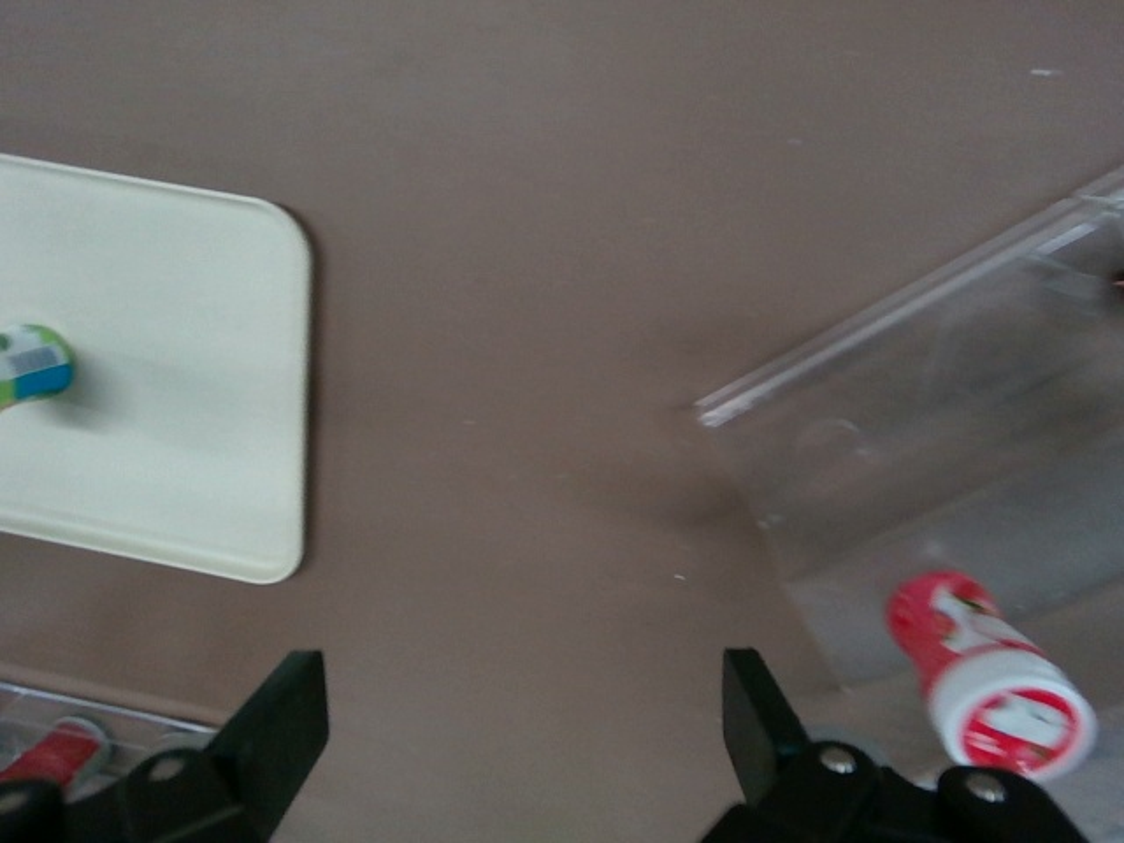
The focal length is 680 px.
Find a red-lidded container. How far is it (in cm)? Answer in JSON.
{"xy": [984, 675], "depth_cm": 26.8}
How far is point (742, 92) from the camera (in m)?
0.362
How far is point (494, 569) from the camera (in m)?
0.473
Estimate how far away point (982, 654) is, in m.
0.277
